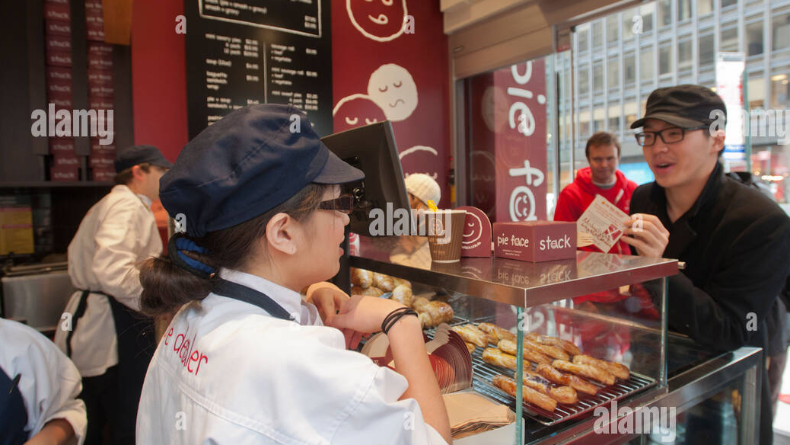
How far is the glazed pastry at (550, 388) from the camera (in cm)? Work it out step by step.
Opposite edges: (523, 381), (578, 400)
True size ≈ 14.3 cm
Apparent size = √((578 - 523)² + (400 - 381)²) = 58 px
Focal length ≈ 490 px
Depth = focal length · true size / apparent size = 490 · 14.3 / 58 = 120.8 cm
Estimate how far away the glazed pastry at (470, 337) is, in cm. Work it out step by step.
Opposite edges: (454, 325), (486, 347)
True size ≈ 11.5 cm
Apparent size = √((486 - 454)² + (347 - 325)²) = 39 px
Depth = focal length · true size / apparent size = 490 · 11.5 / 39 = 144.5 cm
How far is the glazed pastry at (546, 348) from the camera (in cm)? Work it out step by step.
Opposite edges: (524, 342), (569, 357)
True size ≈ 13.5 cm
Apparent size = √((569 - 524)² + (357 - 342)²) = 47 px
Depth = focal length · true size / apparent size = 490 · 13.5 / 47 = 140.7 cm
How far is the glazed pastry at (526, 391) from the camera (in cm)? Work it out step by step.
Opposite edges: (492, 377), (556, 408)
True size ≈ 17.0 cm
Apparent size = √((556 - 492)² + (408 - 377)²) = 71 px
Depth = focal length · true size / apparent size = 490 · 17.0 / 71 = 117.3 cm
